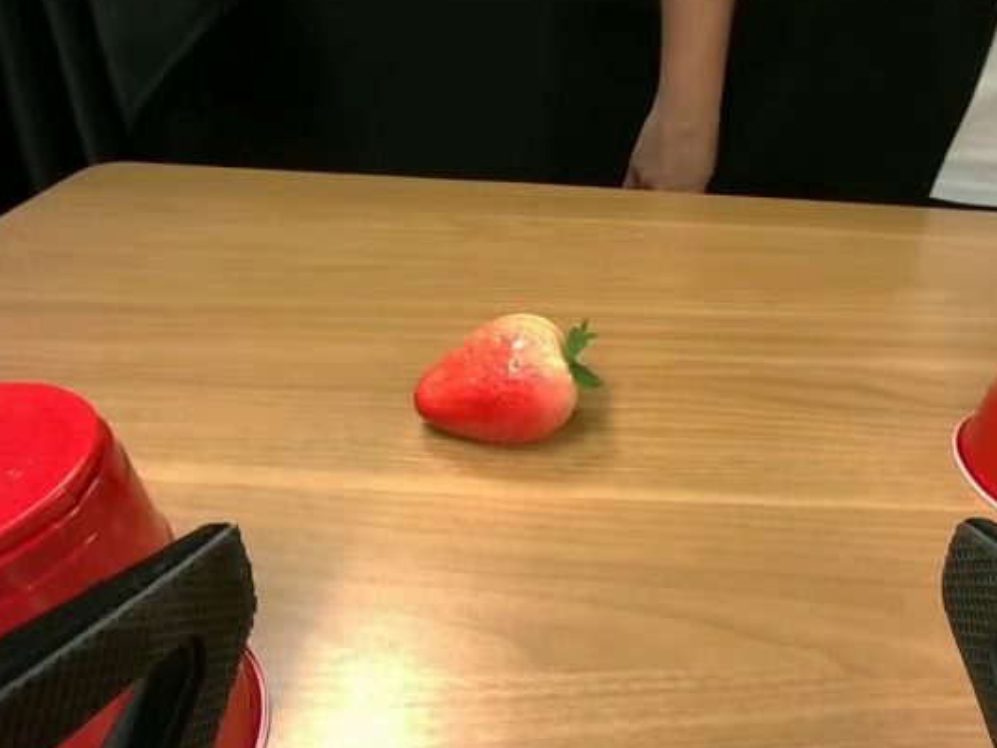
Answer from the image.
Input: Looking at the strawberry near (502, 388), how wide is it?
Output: 56 millimeters
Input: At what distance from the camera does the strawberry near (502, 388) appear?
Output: 314 millimeters
